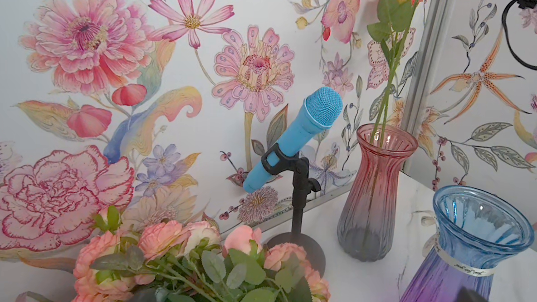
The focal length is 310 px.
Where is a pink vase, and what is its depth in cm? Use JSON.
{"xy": [364, 229], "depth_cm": 52.5}
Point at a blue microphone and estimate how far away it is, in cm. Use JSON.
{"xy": [322, 106], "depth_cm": 38.3}
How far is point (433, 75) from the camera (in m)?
0.792
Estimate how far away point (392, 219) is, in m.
0.526
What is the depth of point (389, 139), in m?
0.523
